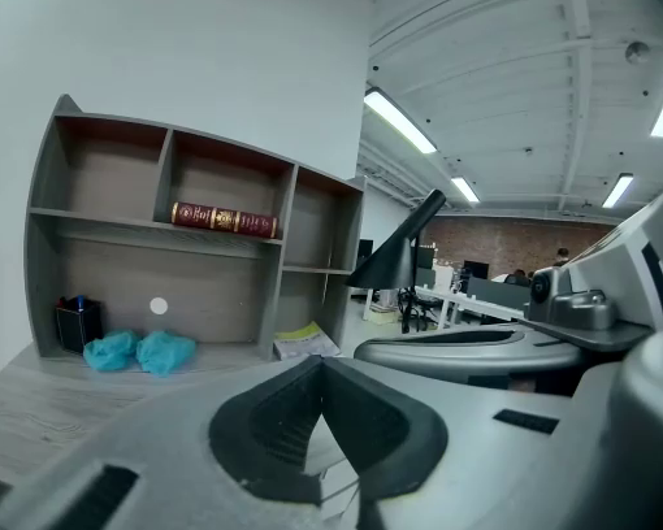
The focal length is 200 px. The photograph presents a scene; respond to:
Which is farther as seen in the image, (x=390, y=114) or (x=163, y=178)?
(x=390, y=114)

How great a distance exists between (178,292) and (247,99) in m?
0.62

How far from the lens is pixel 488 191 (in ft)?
10.97

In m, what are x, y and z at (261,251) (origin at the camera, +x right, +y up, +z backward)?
(-0.206, 0.040, -0.558)

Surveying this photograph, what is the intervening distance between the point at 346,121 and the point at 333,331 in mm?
833

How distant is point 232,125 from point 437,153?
3218 millimetres

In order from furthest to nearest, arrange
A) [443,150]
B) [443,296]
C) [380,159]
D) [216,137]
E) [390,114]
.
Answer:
[380,159] > [443,150] > [443,296] > [390,114] > [216,137]

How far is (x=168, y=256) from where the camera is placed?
16.74 inches

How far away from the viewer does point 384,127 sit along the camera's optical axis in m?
2.23

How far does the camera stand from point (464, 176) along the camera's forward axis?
3.06 metres

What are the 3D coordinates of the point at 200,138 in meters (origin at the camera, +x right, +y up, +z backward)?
(-0.284, 0.280, -0.333)

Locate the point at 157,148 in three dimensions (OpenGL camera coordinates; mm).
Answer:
(-449, 305, -357)

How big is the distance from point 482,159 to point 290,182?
3397mm

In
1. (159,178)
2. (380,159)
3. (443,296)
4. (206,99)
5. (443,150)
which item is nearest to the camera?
(159,178)

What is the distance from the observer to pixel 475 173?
285.5 centimetres

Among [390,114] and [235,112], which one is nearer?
[235,112]

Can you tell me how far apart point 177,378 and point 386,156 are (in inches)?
135.87

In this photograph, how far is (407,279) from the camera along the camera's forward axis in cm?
38.8

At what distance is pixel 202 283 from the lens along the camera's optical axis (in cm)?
48.7

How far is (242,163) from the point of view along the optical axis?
471mm

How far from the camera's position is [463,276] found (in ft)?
7.27

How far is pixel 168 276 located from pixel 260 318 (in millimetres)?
291

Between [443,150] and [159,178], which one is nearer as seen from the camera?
[159,178]
